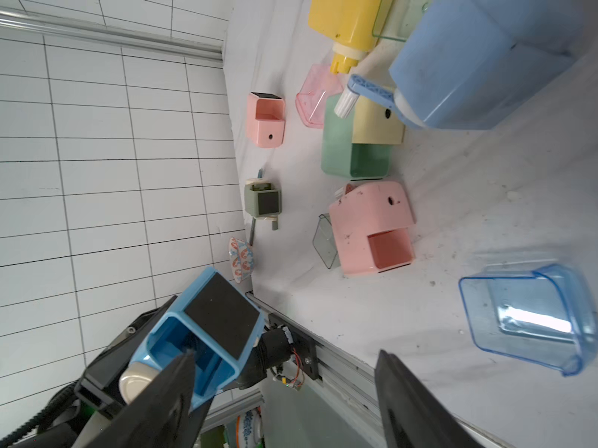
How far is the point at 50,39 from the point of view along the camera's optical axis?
23.18 inches

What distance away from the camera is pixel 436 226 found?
0.232m

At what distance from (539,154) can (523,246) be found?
0.186 ft

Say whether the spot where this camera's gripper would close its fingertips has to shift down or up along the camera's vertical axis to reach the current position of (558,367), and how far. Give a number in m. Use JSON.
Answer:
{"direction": "down", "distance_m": 0.037}

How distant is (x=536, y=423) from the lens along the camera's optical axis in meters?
0.187

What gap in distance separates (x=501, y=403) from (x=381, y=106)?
0.799 feet

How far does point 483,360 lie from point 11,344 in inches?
34.16

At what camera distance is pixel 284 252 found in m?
0.513

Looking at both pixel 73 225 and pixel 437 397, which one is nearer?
pixel 437 397

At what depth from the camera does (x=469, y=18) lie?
0.121 metres

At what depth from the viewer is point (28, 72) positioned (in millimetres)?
564

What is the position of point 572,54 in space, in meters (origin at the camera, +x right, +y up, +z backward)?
(0.148, 0.086, -0.145)

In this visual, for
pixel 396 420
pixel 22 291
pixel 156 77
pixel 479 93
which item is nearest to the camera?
pixel 396 420

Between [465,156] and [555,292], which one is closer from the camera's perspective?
[555,292]

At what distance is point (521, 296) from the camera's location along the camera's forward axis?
0.185 metres

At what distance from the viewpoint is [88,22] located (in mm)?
617

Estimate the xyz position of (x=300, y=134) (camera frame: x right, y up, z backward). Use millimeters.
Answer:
(2, 136, -407)

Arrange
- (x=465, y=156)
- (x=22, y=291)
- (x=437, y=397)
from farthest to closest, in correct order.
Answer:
1. (x=22, y=291)
2. (x=437, y=397)
3. (x=465, y=156)

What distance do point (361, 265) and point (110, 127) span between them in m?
0.740

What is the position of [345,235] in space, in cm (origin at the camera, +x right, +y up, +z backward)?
(4.6, -1.0, -25.8)

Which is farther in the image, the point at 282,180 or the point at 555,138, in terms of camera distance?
the point at 282,180

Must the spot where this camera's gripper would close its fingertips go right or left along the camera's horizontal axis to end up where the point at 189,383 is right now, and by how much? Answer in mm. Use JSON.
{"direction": "left", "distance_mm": 35}

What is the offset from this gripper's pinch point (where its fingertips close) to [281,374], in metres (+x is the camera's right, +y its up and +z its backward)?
(-0.035, -0.263, -0.464)

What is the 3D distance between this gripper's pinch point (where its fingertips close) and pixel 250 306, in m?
0.089

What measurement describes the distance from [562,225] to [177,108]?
827mm

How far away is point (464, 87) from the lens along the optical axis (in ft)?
0.433

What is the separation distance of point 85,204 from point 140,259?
0.598ft
